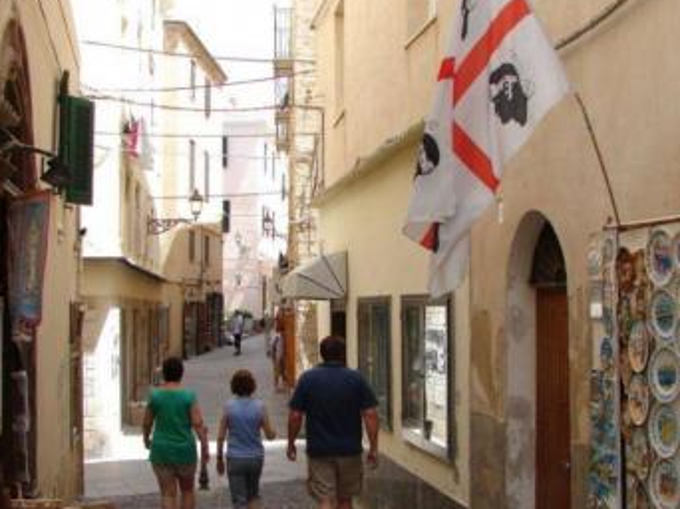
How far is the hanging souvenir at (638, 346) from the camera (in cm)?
540.2
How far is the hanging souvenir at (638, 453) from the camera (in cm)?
542.2
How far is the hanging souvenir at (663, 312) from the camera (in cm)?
512.9
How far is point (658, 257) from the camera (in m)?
5.152
